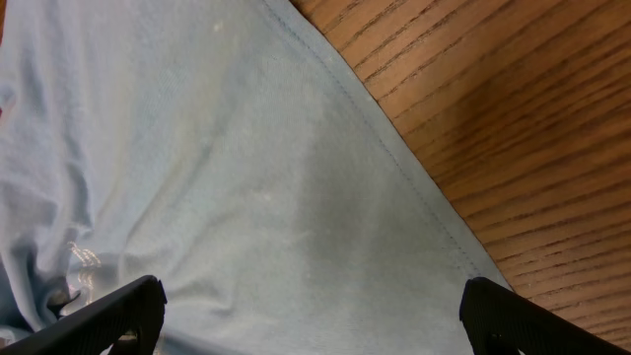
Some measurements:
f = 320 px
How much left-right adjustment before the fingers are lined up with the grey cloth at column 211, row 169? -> 6 cm left
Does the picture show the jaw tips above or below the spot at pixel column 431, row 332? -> above
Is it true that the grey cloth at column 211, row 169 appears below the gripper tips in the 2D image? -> no
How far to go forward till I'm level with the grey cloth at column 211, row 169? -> 11 cm
